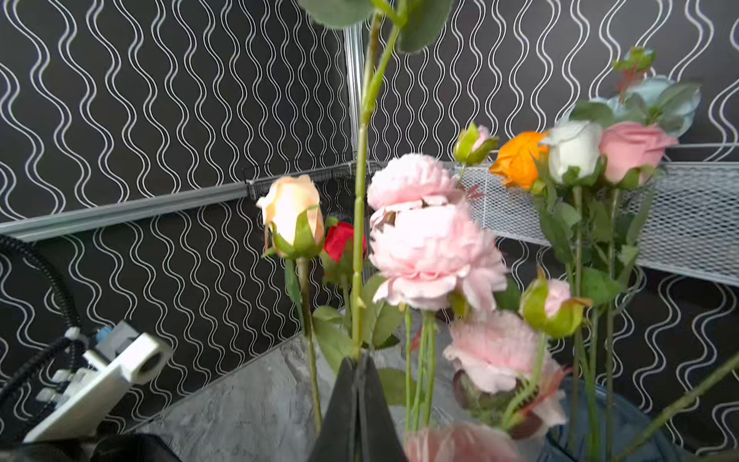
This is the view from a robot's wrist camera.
The gripper's remaining advance to be level with the green stem at (614, 191) is 184 mm.
Aiming the tool tip at the green stem at (614, 191) without moving forward requires 252 mm to the right and 3 mm up.
